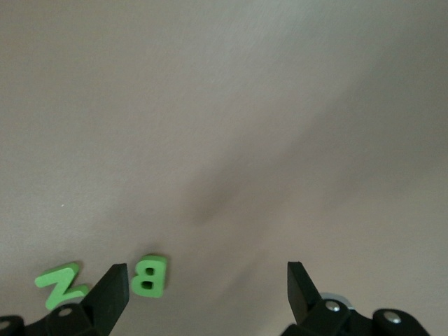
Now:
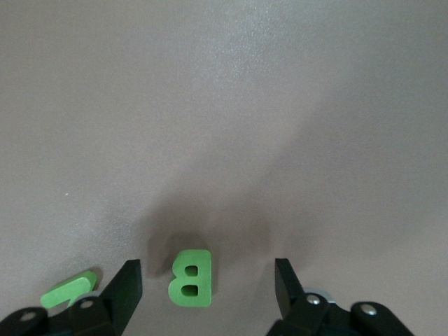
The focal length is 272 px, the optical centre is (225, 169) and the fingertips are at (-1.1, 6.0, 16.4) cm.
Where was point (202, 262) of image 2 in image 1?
[158, 266]
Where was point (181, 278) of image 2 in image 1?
[141, 276]
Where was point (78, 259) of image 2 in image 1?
[66, 253]
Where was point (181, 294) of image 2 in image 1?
[140, 287]
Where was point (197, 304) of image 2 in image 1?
[151, 295]
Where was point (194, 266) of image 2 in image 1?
[152, 268]
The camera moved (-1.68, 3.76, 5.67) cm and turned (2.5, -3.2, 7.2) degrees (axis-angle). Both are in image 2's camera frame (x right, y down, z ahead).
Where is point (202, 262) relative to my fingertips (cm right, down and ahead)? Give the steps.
Match in image 1: (158, 266)
Lens distortion: small
Without the rotation = (158, 266) rotated by (-2.5, 3.2, -7.2) degrees = (186, 285)
Disparity in y = 285 - 262 = 23 px
Pixels from centre = 285 - 169 = 116 px
Depth = (focal length * move down - pixels from centre * move ahead) / disparity = (272 * 3.76 - 116 * 5.67) / 23 = (1022.72 - 657.72) / 23 = 365 / 23 = 15.9 cm
Right of the camera = (x - centre x) * depth / focal length = (202 - 225) * 15.9 / 272 = -1.3 cm
Down from the camera = (y - centre y) * depth / focal length = (262 - 169) * 15.9 / 272 = 5.4 cm
Offset = (right, down, depth) - fingertips = (-1.3, 5.4, 15.9) - (-1.1, 6.0, 16.4) = (-0.2, -0.6, -0.5) cm
Would closing now pinch that exact spot? yes
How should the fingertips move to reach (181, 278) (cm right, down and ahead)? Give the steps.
Match in image 1: (141, 276)
Lens distortion: small
Without the rotation = (141, 276) rotated by (-2.5, 3.2, -7.2) degrees = (171, 297)
Disparity in y = 297 - 278 = 19 px
Pixels from centre = 297 - 169 = 128 px
Depth = (focal length * move down - pixels from centre * move ahead) / disparity = (272 * 3.76 - 128 * 5.67) / 19 = (1022.72 - 725.76) / 19 = 296.96 / 19 = 15.6 cm
Right of the camera = (x - centre x) * depth / focal length = (181 - 225) * 15.6 / 272 = -2.5 cm
Down from the camera = (y - centre y) * depth / focal length = (278 - 169) * 15.6 / 272 = 6.3 cm
Offset = (right, down, depth) - fingertips = (-2.5, 6.3, 15.6) - (-1.1, 6.0, 16.4) = (-1.4, 0.3, -0.8) cm
Would closing now pinch that exact spot? yes
